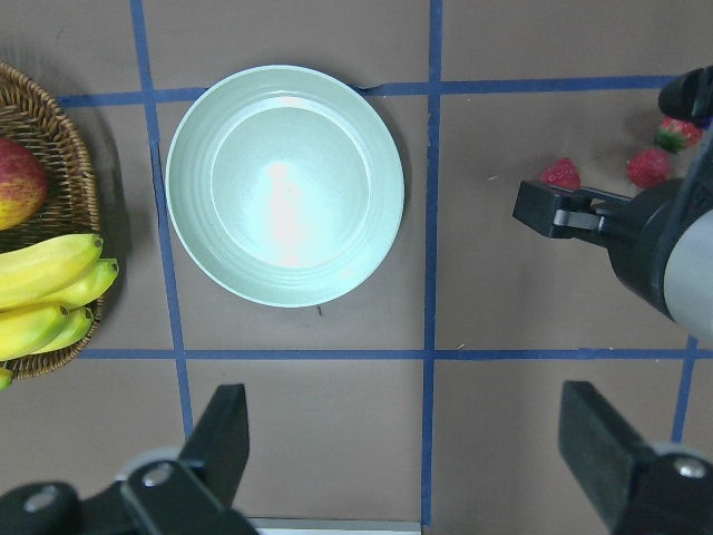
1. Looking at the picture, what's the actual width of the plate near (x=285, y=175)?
The width of the plate near (x=285, y=175) is 19.5 centimeters.
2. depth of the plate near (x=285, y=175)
The plate near (x=285, y=175) has a depth from the camera of 44.1 centimeters.
